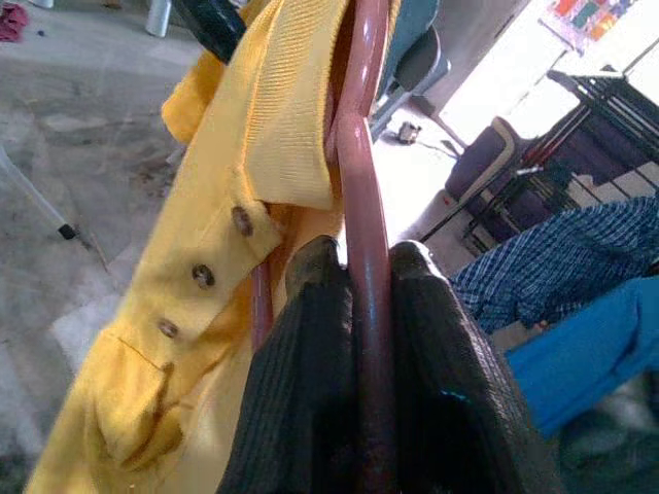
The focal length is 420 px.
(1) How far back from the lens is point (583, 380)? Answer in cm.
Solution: It's about 84.0 centimeters away.
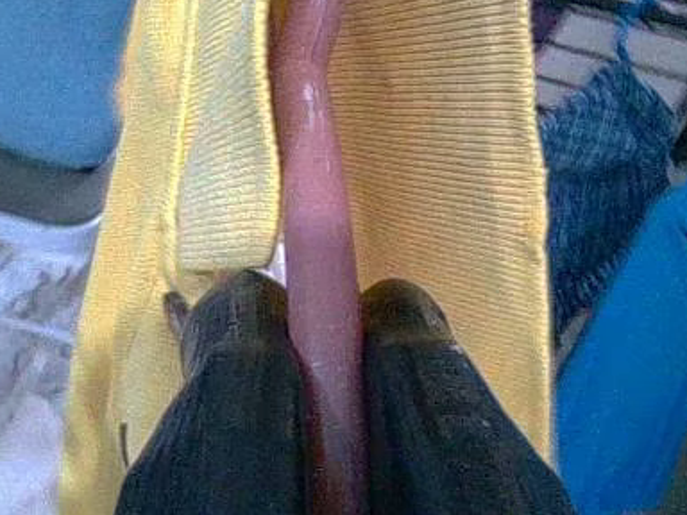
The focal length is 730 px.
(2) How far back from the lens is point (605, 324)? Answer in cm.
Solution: It's about 73.5 centimeters away.
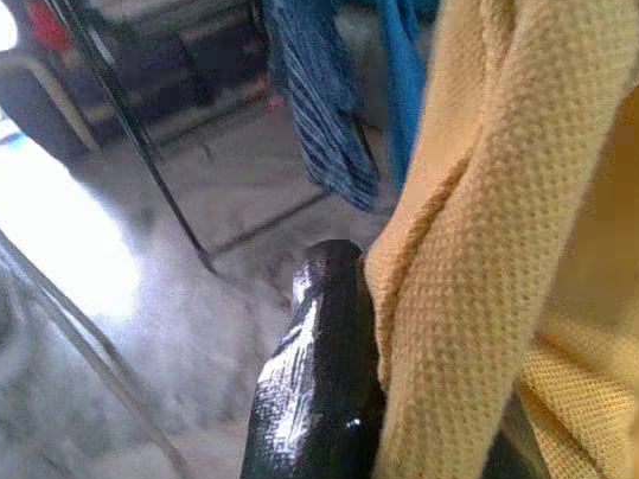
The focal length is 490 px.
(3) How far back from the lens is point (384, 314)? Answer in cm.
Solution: It's about 6.1 centimeters away.
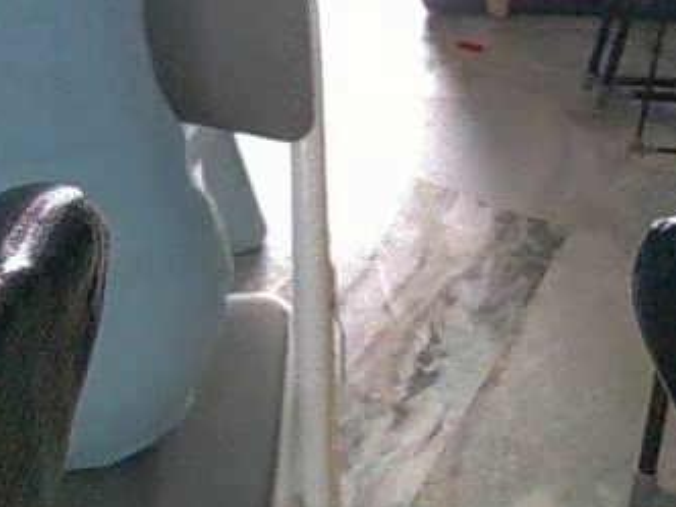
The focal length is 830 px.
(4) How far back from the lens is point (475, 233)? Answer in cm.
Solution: It's about 117.9 centimeters away.
